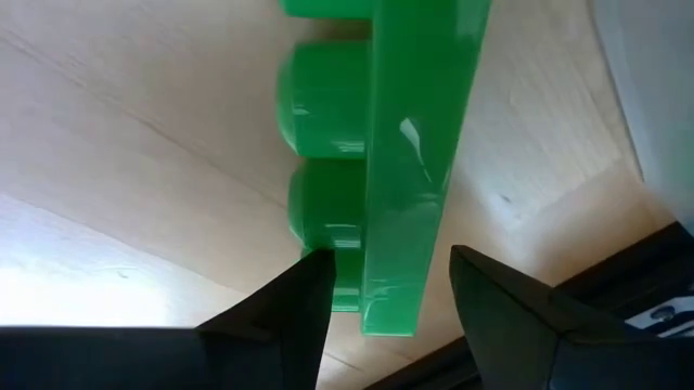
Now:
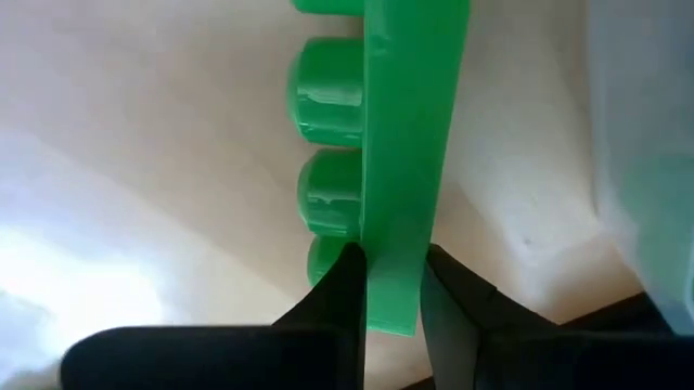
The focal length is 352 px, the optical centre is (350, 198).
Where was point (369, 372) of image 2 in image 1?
[357, 359]
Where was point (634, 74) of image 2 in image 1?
out of view
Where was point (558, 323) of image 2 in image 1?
[551, 285]
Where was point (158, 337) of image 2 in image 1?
on the gripper
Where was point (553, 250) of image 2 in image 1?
[537, 207]
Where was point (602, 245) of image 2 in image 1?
[590, 195]
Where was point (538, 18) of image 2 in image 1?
out of view
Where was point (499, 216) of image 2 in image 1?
[472, 174]
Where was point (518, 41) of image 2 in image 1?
out of view
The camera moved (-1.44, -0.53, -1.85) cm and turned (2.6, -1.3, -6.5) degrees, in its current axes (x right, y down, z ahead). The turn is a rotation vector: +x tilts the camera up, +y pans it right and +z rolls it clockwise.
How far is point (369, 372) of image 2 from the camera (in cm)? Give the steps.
Match in image 1: (357, 359)
Lens distortion: small
Without the rotation = (357, 359) rotated by (-2.6, 1.3, 6.5) degrees = (346, 379)
Parallax in x = 346 − 369 = -23 px
Pixels from centre = 346 − 350 = -4 px
Depth = (focal length × move right − pixels from centre × move ahead) / parallax = (352 × (-1.44) − (-4) × (-1.85)) / (-23) = (-506.88 − 7.4) / (-23) = -514.28 / (-23) = 22.4 cm
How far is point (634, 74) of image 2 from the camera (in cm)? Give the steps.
Match in image 1: out of view, so can't triangulate
Estimated depth ≈ 11.2 cm
